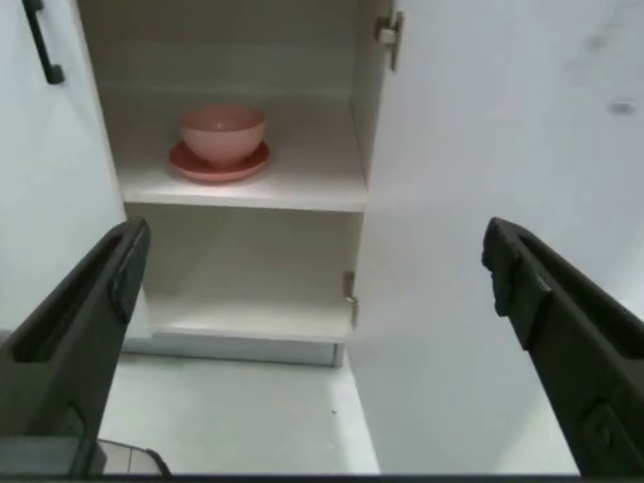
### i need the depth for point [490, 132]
337 millimetres

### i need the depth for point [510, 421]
334 millimetres

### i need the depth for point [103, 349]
88 millimetres

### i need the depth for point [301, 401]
824 millimetres

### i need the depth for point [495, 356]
347 millimetres

